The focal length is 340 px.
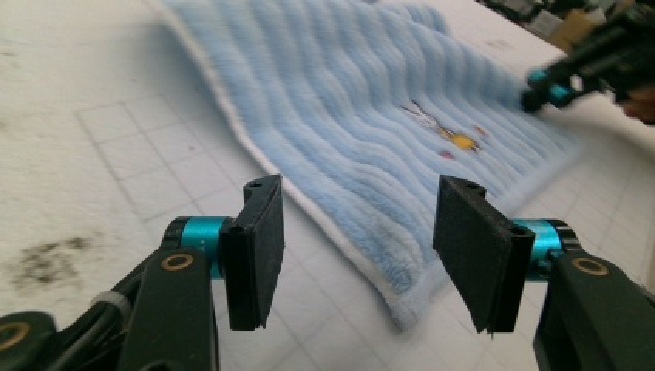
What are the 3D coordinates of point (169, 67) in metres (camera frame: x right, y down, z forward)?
(-0.094, -0.070, 0.197)

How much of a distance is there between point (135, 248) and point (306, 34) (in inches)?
5.96

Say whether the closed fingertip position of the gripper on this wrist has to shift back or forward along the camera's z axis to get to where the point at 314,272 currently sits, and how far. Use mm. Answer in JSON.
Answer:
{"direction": "forward", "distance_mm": 22}

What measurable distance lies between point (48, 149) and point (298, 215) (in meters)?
0.108

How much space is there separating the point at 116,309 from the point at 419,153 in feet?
0.590

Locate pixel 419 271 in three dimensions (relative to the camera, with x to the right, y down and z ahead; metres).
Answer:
(0.041, 0.039, 0.151)

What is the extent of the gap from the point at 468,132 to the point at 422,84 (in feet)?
0.162

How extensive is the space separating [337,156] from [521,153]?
15.5 centimetres

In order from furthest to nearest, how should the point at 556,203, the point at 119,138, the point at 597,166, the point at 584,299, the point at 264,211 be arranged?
the point at 597,166
the point at 556,203
the point at 119,138
the point at 264,211
the point at 584,299

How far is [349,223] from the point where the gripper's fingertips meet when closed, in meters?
0.045

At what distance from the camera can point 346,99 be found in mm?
213

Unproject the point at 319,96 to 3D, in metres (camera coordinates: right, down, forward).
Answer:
(-0.005, -0.055, 0.206)

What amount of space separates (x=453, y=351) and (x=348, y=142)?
0.118 meters

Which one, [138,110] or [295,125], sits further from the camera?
[295,125]

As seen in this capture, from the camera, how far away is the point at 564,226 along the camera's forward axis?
77 millimetres

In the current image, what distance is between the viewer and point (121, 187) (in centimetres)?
13.6

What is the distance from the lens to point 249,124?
0.179 meters

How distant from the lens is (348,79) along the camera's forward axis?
21.4cm

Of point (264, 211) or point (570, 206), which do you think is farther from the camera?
point (570, 206)

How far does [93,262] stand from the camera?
0.374 feet

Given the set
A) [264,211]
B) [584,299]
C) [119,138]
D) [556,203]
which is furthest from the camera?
[556,203]

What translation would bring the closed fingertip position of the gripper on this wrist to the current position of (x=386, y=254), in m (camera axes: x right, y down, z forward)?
(0.017, 0.024, 0.038)

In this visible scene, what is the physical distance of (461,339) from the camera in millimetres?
134

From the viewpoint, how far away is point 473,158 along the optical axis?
0.226 m

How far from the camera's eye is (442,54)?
253 millimetres

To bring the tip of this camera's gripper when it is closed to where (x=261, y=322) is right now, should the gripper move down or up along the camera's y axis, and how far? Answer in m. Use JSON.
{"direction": "down", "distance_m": 0.023}

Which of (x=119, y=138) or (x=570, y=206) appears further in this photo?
(x=570, y=206)
